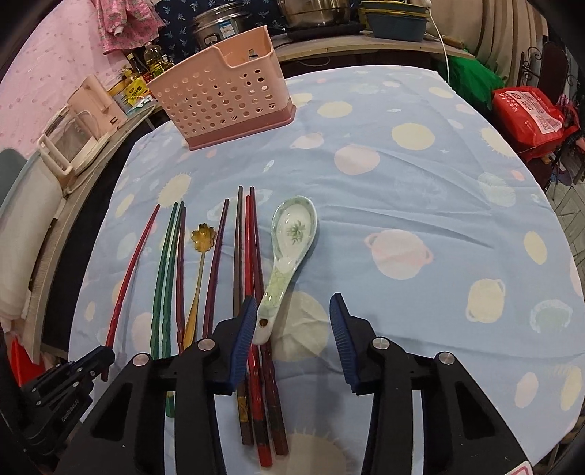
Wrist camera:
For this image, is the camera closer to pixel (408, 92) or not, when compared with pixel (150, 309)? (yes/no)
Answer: No.
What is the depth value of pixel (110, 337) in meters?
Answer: The camera is 0.170m from pixel (110, 337).
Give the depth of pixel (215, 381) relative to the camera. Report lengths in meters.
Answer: 0.063m.
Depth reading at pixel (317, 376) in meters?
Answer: I'd estimate 0.129m.
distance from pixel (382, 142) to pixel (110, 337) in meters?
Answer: Close to 0.366m.
